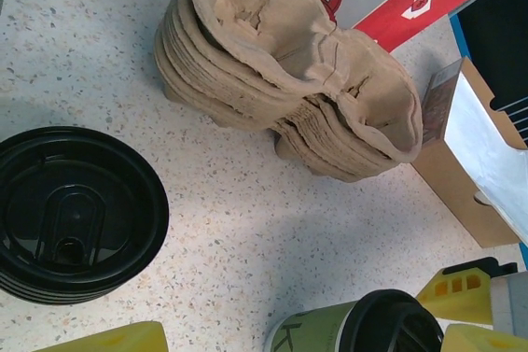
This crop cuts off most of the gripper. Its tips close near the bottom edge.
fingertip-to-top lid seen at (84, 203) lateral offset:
Left: 122 mm
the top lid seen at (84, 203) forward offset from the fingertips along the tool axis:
109 mm
